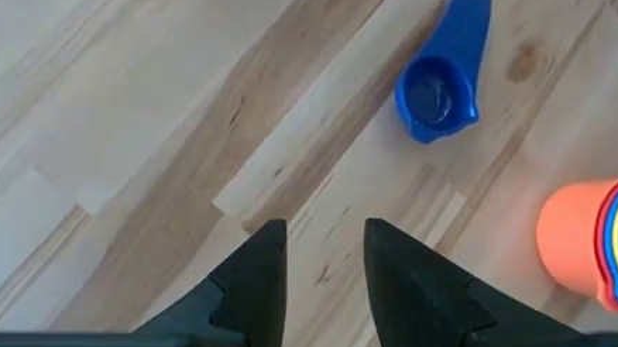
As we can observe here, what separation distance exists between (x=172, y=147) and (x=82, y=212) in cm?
6.1

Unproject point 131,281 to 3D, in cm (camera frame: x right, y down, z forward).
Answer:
(-9.9, 6.0, 25.2)

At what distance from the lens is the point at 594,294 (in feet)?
0.960

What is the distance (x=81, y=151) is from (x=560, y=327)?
0.247 meters

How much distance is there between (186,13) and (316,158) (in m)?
0.119

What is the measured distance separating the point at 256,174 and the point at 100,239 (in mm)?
95

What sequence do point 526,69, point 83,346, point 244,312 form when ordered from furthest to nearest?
1. point 526,69
2. point 244,312
3. point 83,346

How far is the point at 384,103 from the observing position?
305 millimetres

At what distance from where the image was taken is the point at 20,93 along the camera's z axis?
0.241 metres

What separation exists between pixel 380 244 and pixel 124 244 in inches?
7.86

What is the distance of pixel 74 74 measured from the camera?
24.9 centimetres

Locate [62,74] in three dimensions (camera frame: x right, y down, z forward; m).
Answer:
(-0.138, -0.056, 0.248)

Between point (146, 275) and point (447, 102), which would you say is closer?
point (146, 275)

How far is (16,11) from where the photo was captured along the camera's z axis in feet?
0.795

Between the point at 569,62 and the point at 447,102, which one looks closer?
the point at 447,102

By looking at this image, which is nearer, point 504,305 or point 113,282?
point 504,305

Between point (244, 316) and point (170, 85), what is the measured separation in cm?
22.7

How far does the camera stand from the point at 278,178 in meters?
0.281

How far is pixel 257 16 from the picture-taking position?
0.929 feet

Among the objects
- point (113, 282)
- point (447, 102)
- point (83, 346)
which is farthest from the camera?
point (447, 102)

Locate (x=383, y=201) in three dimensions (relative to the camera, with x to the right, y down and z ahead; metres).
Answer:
(0.048, 0.018, 0.300)

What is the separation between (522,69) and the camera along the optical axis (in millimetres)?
341

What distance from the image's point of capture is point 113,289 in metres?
0.249
